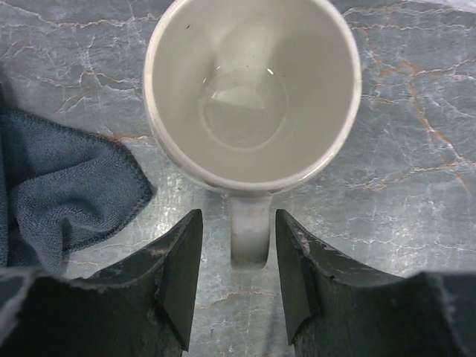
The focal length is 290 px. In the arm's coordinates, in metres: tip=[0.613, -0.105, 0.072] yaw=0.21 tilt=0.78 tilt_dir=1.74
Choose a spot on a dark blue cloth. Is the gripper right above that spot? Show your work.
Dark blue cloth: pixel (59, 193)
Spot straight below the gripper: (237, 215)
Error right in the image ≈ -0.110 m
Error up in the image ≈ 0.007 m
Image right, in the arm's axes = (cos(yaw), sin(yaw)) = (cos(0.21), sin(0.21)) = (0.978, 0.208)
Image up, in the arm's axes = (-sin(yaw), cos(yaw)) = (-0.208, 0.978)
Move = error right * image right + error up * image up = -0.110 * (0.978, 0.208) + 0.007 * (-0.208, 0.978) = (-0.109, -0.016) m
Target = tip + move = (0.613, -0.105) + (-0.109, -0.016) = (0.504, -0.121) m
Length of the move = sqrt((-0.109)^2 + (-0.016)^2) = 0.110 m
Lined up (within 0.02 m)? 0.110 >= 0.02, so no
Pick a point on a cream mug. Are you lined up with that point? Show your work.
Cream mug: pixel (252, 97)
Spot straight below the gripper: (237, 215)
Error right in the image ≈ 0.011 m
Error up in the image ≈ 0.067 m
Image right, in the arm's axes = (cos(yaw), sin(yaw)) = (cos(0.21), sin(0.21)) = (0.978, 0.208)
Image up, in the arm's axes = (-sin(yaw), cos(yaw)) = (-0.208, 0.978)
Move = error right * image right + error up * image up = 0.011 * (0.978, 0.208) + 0.067 * (-0.208, 0.978) = (-0.003, 0.068) m
Target = tip + move = (0.613, -0.105) + (-0.003, 0.068) = (0.610, -0.037) m
Length of the move = sqrt((-0.003)^2 + 0.068^2) = 0.068 m
Lined up (within 0.02 m)? 0.068 >= 0.02, so no
